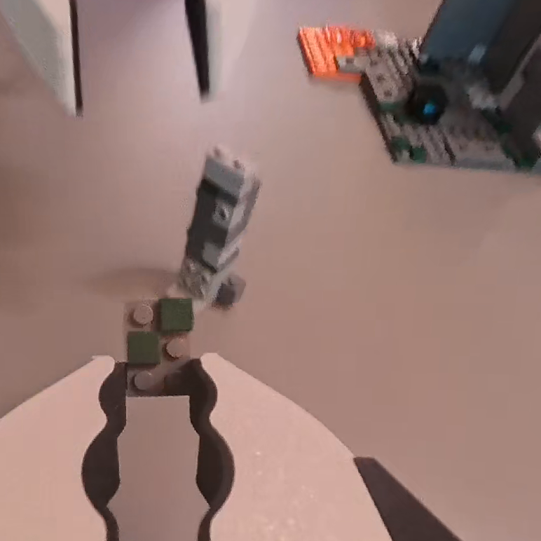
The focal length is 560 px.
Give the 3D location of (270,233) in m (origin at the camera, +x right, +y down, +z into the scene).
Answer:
(-0.004, -0.015, 0.287)

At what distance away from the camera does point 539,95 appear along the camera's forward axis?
1.252ft

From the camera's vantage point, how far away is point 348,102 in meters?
0.385

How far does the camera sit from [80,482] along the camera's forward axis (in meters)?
0.080

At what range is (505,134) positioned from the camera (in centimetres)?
39.5

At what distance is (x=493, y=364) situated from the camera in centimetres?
26.7

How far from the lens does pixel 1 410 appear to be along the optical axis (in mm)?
182

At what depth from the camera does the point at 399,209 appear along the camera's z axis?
32.6 centimetres

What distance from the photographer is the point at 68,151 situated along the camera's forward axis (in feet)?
0.947

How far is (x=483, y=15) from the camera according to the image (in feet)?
1.359
